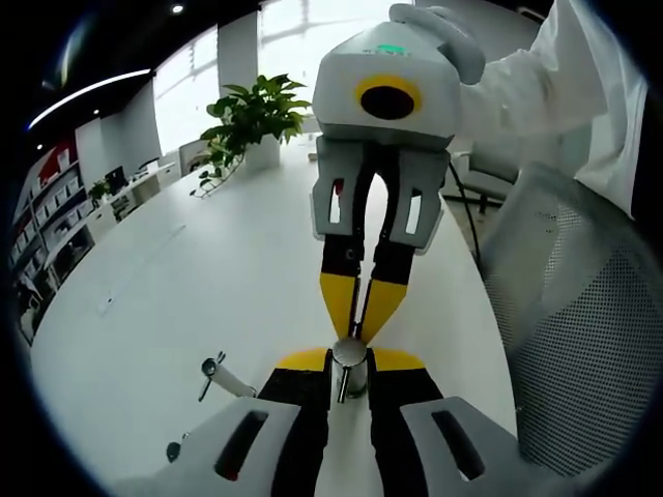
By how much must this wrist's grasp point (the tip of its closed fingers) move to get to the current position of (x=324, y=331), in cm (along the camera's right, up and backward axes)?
(-2.3, -1.7, -8.4)

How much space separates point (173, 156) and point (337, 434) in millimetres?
4209

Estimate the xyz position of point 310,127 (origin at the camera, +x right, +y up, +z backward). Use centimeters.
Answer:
(-38.7, 137.0, -209.9)

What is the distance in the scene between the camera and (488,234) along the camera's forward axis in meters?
0.262

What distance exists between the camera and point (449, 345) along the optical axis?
17.6 centimetres

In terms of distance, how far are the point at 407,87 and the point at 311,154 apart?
0.765 meters

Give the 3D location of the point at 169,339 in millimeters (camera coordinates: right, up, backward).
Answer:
(-208, -101, -181)

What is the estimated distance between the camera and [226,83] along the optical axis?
1807 mm

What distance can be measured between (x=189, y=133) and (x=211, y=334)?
3.723 m

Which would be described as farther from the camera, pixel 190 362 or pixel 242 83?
pixel 242 83

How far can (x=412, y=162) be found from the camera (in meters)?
0.119

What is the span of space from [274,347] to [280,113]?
74.3 centimetres

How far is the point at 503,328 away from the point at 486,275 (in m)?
0.082

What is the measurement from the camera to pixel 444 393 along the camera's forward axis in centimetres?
13.9

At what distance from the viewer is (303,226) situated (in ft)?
1.190

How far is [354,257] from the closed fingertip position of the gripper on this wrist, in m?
0.057

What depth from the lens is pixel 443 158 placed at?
11.5cm

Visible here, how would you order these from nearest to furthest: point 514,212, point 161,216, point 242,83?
point 514,212
point 161,216
point 242,83

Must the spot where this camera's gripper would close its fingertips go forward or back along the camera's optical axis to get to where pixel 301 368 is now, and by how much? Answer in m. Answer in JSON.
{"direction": "back", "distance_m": 0.029}

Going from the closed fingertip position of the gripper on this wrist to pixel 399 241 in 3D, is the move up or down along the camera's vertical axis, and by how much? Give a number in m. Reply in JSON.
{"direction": "up", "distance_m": 0.065}

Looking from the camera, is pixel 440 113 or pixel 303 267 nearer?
pixel 440 113

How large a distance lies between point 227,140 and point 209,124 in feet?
8.864

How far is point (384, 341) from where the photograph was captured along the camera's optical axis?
0.187 meters

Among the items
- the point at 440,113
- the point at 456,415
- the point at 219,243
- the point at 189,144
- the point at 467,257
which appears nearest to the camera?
the point at 456,415

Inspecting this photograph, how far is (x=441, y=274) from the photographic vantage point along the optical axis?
0.252m

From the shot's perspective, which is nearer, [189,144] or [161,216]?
[161,216]

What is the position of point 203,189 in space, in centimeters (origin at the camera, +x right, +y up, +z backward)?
(-48.8, 21.7, -61.6)
